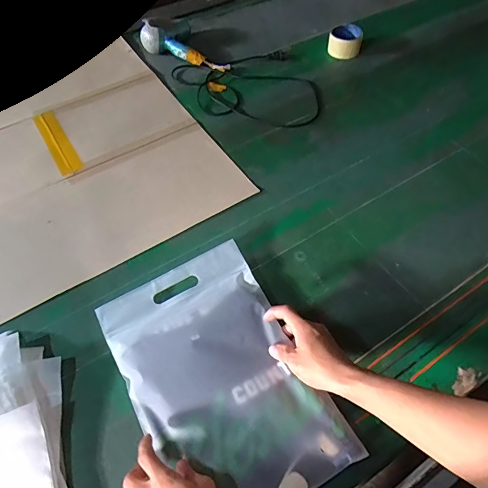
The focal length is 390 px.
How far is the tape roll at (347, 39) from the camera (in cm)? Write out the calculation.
Edge pixels: (346, 24), (346, 60)
Actual size ≈ 9.5 cm
Size in the image = 60 − 24 = 36 px
Depth = focal length × actual size / size in the image = 390 × 9.5 / 36 = 102.9 cm
